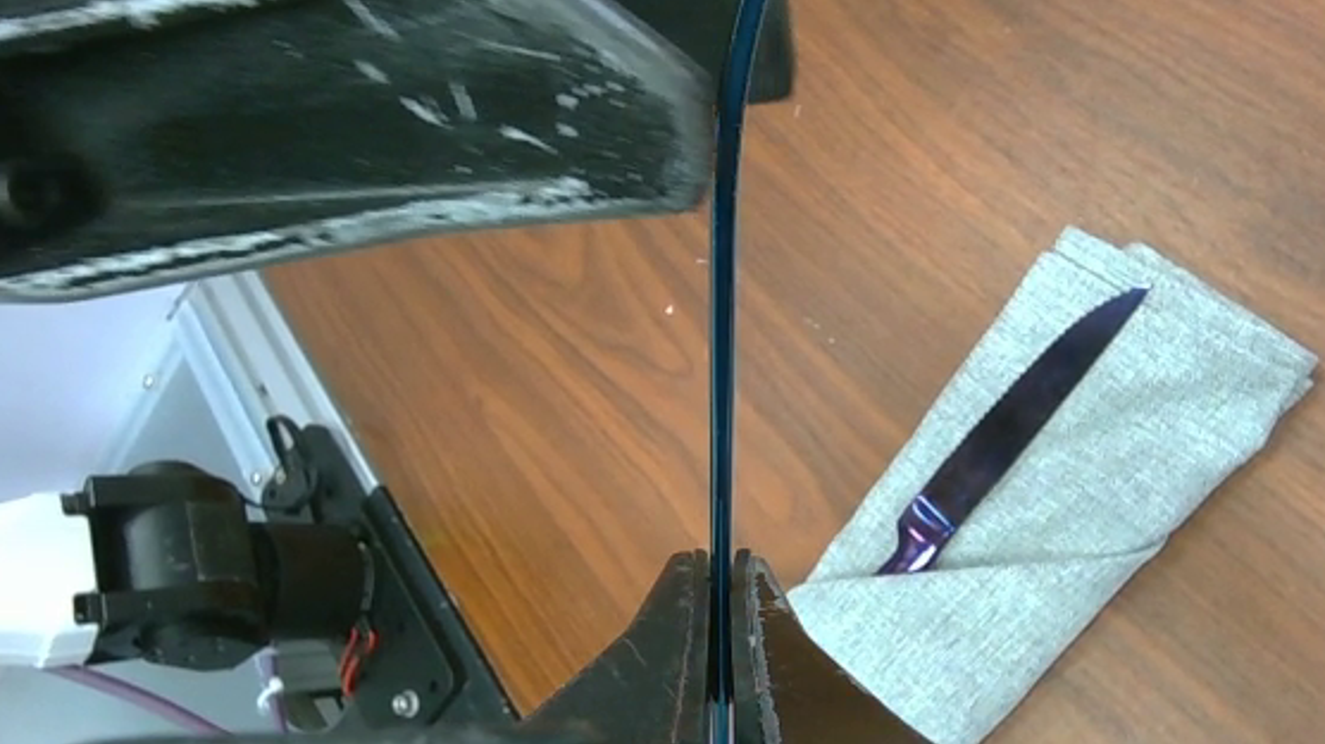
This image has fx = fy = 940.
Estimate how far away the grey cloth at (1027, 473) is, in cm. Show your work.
Real size ≈ 8.8 cm
Endpoints: (937, 402), (1141, 563)
Size in pixels = √((1141 - 937)² + (563 - 402)²) = 260 px
Depth = focal length × real size / size in pixels = 940 × 8.8 / 260 = 31.8 cm
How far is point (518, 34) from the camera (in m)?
0.083
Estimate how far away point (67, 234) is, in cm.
9.6
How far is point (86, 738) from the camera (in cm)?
67.7
